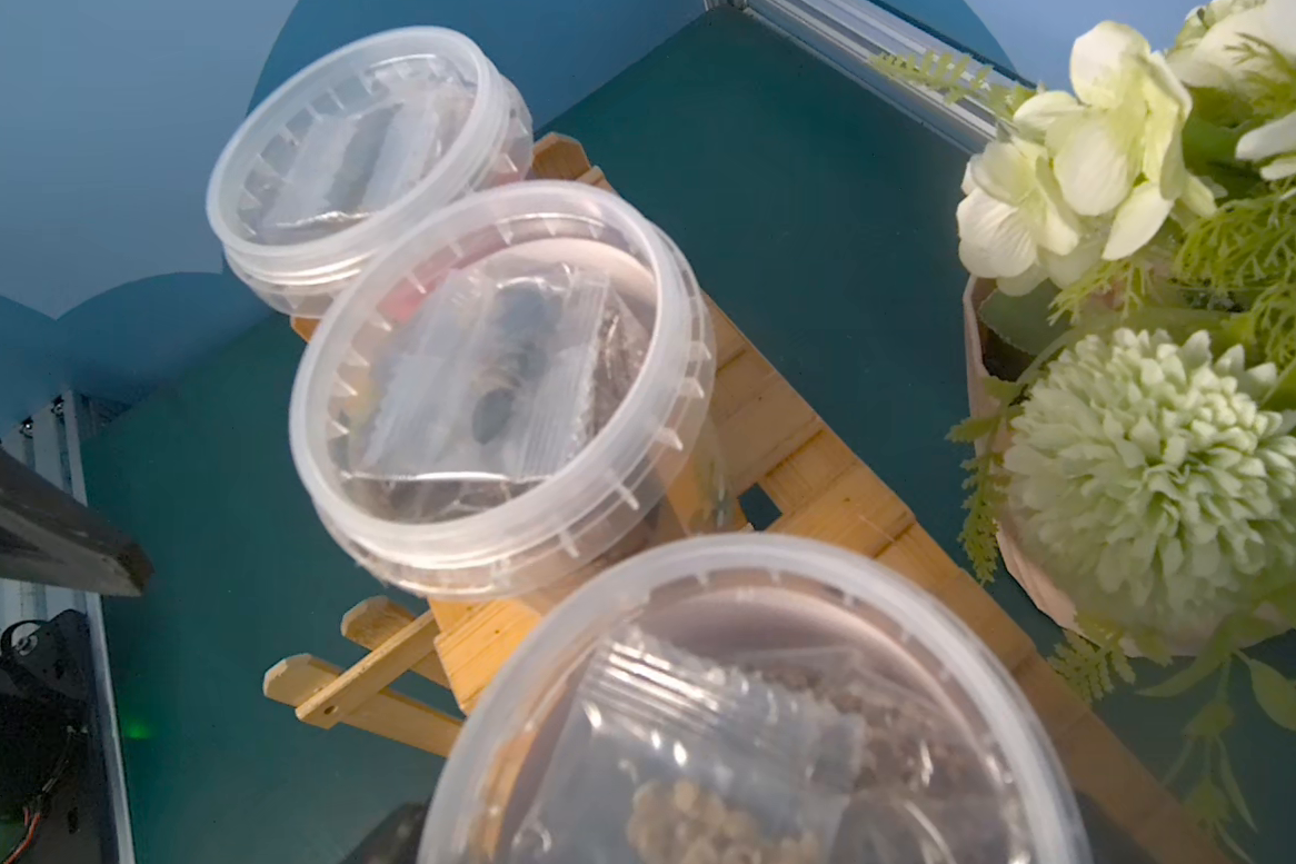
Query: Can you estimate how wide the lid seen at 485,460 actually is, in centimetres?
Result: Around 6.5 cm across.
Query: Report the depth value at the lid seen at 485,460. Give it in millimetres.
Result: Roughly 114 mm.
